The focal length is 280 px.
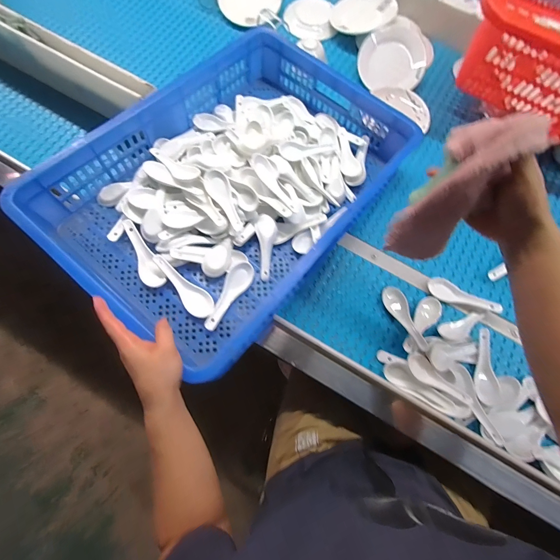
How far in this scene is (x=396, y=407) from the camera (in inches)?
23.76

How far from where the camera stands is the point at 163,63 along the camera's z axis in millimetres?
682

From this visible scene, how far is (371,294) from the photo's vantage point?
0.53 metres

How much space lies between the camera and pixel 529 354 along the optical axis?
1.049 feet

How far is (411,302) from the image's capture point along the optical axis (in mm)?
529

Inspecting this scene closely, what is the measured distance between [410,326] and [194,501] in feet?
1.34

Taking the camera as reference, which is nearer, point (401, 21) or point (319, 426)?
point (319, 426)

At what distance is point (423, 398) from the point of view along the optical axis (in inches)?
18.39

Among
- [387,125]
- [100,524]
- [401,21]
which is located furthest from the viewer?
[100,524]

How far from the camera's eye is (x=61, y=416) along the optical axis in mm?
1198

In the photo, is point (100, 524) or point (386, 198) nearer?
point (386, 198)

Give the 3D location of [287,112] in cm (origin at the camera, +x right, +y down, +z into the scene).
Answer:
(1.6, -35.2, 58.7)

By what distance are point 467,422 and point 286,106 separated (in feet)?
2.30

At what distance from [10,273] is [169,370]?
1.57m

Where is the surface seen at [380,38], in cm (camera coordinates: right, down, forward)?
(23.8, -57.1, 66.2)

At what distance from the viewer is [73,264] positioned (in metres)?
0.38

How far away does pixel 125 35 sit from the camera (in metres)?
0.70

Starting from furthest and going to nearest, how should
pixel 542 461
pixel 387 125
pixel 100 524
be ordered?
pixel 100 524
pixel 387 125
pixel 542 461

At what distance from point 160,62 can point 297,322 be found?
0.71 metres

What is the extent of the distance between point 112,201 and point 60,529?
1.45 m

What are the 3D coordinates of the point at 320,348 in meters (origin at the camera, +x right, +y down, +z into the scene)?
(0.068, 0.114, 0.468)

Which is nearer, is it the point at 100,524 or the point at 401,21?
the point at 401,21

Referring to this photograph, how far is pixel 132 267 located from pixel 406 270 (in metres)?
0.50
